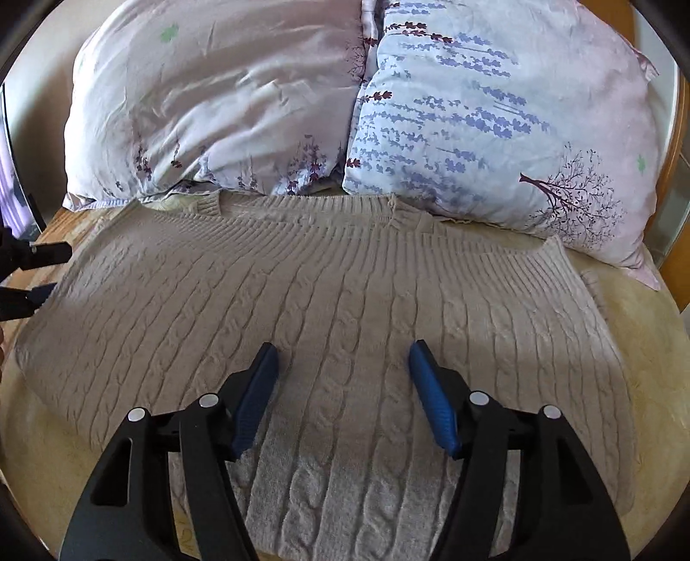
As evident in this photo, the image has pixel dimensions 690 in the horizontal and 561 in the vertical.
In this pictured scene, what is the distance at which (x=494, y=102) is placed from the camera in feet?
0.502

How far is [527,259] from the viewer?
0.571 ft

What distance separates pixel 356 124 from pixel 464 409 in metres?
0.240

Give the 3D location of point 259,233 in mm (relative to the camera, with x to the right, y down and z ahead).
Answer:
(-67, -37, 199)

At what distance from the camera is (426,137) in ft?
0.603

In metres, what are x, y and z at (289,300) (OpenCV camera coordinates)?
(-0.030, 0.011, 0.143)

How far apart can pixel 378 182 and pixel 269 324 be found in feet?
0.493

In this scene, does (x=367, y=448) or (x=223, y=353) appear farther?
(x=223, y=353)

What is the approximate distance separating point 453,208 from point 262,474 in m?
0.225

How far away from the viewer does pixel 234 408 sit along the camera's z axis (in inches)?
2.87

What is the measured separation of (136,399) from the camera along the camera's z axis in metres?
0.089

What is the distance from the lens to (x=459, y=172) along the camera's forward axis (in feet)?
0.611

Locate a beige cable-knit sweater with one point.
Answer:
[336, 302]

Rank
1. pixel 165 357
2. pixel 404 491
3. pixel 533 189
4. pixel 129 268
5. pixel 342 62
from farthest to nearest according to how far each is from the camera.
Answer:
pixel 342 62
pixel 533 189
pixel 129 268
pixel 165 357
pixel 404 491

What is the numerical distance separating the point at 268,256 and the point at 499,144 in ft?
0.651

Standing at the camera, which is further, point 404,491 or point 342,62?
point 342,62

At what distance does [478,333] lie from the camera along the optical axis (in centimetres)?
12.4

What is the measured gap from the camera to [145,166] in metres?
0.223
